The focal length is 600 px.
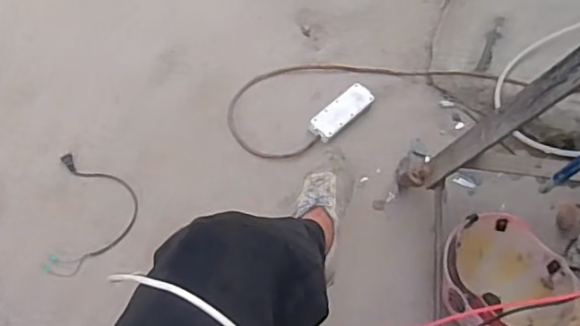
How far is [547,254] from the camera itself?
1210 mm

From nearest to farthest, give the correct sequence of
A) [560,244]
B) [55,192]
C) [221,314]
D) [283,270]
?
[221,314] → [283,270] → [55,192] → [560,244]

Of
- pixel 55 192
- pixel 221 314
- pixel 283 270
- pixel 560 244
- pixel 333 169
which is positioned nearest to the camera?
pixel 221 314

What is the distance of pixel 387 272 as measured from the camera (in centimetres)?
130.4

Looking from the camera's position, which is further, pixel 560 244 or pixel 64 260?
pixel 560 244

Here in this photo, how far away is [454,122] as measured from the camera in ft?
4.89

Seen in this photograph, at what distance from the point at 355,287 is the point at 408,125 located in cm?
41.1

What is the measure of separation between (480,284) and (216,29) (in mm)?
867

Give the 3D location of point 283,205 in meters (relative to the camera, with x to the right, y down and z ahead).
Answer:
(-0.015, 0.092, 1.292)

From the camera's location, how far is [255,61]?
1495 mm

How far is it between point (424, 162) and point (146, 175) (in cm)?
59.6

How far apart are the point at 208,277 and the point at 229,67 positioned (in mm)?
979

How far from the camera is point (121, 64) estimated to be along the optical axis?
143.9 cm

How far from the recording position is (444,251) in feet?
3.87

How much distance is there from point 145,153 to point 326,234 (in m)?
0.52

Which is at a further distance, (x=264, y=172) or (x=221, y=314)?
(x=264, y=172)

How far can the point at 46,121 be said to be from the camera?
4.303ft

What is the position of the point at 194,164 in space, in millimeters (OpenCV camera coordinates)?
(-214, 3, 1329)

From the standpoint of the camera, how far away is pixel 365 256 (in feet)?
4.34

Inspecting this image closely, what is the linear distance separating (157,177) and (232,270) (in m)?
0.77

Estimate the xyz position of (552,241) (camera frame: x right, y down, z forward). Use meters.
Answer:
(0.551, 0.169, 1.342)

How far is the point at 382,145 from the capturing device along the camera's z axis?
1.43 metres

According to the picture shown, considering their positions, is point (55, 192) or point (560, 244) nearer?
point (55, 192)
